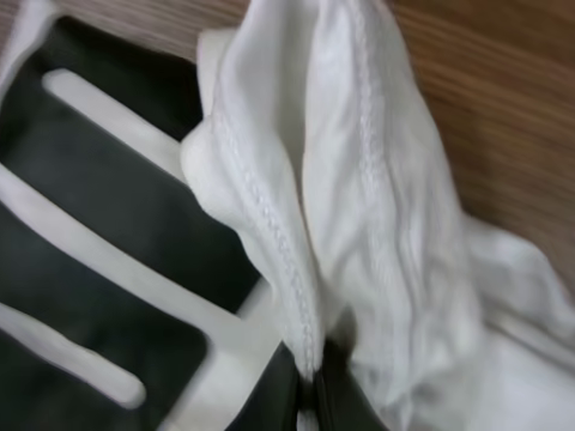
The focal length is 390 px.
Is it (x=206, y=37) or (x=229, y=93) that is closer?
(x=229, y=93)

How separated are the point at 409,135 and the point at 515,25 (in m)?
0.054

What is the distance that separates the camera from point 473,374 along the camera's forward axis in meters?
0.117

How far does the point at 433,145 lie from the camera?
0.110 metres

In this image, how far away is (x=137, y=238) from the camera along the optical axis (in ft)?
0.392

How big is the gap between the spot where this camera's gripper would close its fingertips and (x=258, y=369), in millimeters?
32

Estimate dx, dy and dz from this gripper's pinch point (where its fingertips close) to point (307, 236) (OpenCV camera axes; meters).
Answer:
(-0.001, -0.029, 0.003)

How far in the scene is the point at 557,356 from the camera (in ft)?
0.400

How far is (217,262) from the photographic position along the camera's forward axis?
12.0cm

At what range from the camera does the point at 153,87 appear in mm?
122

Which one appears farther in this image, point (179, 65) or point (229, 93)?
point (179, 65)

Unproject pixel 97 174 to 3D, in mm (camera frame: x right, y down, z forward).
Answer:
(-57, -12, 120)

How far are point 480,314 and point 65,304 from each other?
0.415 ft

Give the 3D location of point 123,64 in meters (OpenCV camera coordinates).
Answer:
(-0.050, -0.047, 0.122)

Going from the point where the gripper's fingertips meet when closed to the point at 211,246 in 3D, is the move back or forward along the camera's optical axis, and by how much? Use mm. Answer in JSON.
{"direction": "forward", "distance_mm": 25}

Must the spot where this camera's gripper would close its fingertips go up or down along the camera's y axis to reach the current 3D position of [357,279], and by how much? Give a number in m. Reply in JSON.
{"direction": "up", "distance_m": 0.018}

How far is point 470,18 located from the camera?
0.389 feet

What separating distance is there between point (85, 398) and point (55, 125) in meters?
0.083

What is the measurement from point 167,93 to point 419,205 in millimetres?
83

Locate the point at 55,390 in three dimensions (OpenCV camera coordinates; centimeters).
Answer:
(-7.0, 5.3, 12.2)

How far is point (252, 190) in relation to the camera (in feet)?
0.310

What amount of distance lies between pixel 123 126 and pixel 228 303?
0.062m

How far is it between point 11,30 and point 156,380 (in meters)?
0.131

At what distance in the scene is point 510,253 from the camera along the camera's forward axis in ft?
0.398

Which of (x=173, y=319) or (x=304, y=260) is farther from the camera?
(x=173, y=319)
